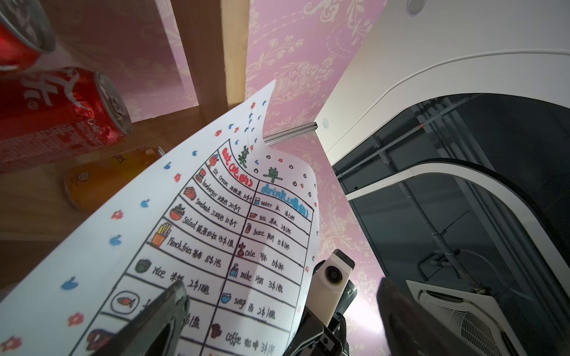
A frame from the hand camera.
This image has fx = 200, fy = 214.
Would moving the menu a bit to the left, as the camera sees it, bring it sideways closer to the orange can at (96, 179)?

Yes

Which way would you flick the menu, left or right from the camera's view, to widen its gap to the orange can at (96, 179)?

Right

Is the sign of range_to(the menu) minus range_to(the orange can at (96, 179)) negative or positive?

Negative

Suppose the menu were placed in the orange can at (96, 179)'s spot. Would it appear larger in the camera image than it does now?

No

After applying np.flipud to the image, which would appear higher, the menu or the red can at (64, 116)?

The menu

